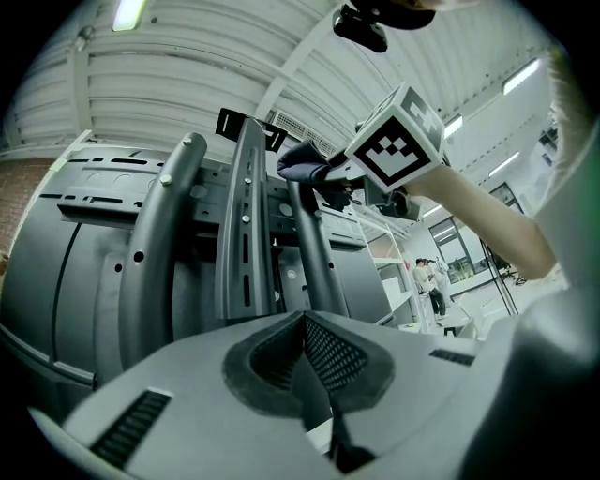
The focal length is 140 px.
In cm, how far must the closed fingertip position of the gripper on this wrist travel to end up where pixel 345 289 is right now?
30.0

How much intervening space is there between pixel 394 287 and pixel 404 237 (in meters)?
3.777

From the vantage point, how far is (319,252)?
204 mm

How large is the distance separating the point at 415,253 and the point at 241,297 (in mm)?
5282

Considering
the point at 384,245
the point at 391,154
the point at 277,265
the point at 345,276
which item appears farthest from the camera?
the point at 384,245

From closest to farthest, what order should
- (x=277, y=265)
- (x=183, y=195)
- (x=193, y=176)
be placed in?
(x=183, y=195)
(x=193, y=176)
(x=277, y=265)

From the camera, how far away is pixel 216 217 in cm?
18.7

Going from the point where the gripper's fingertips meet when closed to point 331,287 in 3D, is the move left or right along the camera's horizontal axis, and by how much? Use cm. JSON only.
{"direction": "right", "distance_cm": 3.4}

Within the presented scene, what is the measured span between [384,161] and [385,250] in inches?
84.53

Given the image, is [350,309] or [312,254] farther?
[350,309]

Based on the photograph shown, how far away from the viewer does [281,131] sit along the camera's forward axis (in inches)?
18.13

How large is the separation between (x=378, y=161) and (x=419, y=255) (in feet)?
17.024

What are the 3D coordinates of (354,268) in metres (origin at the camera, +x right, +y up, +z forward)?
(0.181, -0.092, 0.447)

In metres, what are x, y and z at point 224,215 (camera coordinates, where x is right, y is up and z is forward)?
(-0.112, 0.038, 0.193)

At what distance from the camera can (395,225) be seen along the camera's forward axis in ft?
10.526

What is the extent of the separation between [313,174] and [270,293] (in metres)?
0.173

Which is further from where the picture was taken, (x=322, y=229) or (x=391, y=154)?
(x=322, y=229)

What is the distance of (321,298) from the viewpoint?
0.179 meters

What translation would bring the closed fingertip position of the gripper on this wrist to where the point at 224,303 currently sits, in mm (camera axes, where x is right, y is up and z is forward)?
(-93, -17, 32)

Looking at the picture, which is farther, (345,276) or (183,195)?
(345,276)

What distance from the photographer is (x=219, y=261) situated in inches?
6.37

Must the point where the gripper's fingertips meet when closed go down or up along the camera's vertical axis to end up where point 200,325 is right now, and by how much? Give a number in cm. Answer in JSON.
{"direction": "down", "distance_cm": 6.0}

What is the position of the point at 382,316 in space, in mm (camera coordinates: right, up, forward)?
(273, -253, 401)

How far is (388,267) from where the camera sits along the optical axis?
176.2 centimetres

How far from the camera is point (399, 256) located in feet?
5.324

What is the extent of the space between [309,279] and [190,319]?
6.86 inches

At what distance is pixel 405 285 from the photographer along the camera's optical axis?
1562 mm
